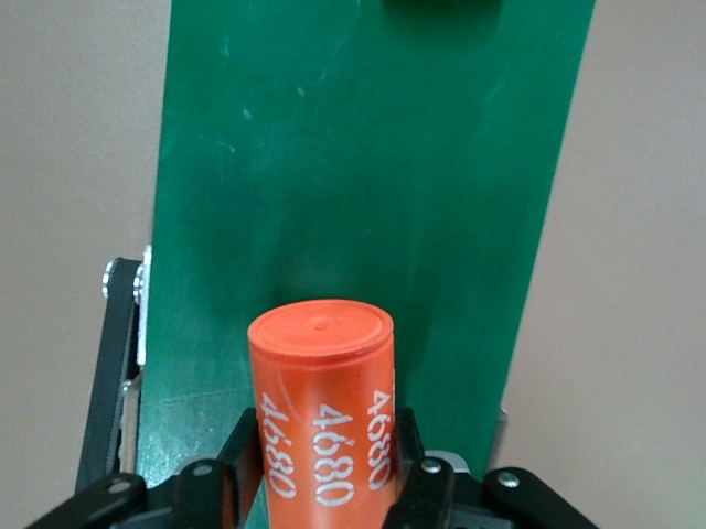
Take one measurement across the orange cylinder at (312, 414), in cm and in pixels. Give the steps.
Real size ≈ 4.1 cm
Endpoints: (258, 415), (393, 413)
Size in the image = sqrt((393 - 258)^2 + (415 - 413)^2) = 135 px
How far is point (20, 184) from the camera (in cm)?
20.8
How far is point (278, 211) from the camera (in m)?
0.16
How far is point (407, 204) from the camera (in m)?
0.16
